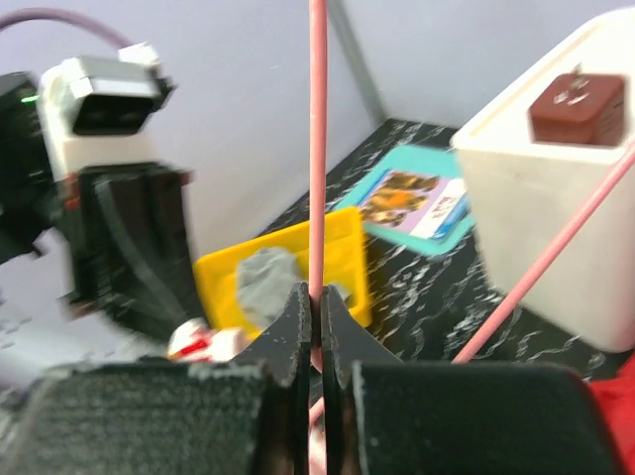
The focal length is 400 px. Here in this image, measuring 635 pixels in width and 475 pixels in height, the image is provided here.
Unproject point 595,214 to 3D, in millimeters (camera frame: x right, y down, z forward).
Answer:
(235, -20, 328)

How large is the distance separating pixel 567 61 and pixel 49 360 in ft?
2.359

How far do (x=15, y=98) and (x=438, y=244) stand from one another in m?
0.589

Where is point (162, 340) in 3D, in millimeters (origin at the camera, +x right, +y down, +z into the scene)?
(-92, 61, 234)

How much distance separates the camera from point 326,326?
10.1 centimetres

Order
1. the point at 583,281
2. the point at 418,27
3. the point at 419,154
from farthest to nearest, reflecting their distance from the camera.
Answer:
the point at 419,154, the point at 418,27, the point at 583,281

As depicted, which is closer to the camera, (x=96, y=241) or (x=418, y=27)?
(x=96, y=241)

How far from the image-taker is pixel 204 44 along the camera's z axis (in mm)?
757

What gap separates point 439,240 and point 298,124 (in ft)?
1.470

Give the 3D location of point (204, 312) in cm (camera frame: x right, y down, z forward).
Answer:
(-6.7, 4.4, 23.4)

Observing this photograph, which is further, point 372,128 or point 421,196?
point 372,128

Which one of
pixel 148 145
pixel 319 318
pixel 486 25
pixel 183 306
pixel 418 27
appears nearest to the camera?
pixel 319 318

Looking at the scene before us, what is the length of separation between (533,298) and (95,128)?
507mm

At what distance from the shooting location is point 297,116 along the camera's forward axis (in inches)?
36.25

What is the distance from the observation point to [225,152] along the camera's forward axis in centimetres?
85.0

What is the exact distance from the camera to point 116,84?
20.7 cm

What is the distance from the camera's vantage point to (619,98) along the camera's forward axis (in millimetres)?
306

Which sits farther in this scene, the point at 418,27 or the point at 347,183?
the point at 347,183

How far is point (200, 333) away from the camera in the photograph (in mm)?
221

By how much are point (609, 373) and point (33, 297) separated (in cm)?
90.4

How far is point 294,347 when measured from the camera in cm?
8.7

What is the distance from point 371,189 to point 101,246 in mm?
687

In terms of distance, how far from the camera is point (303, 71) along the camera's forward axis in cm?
89.2
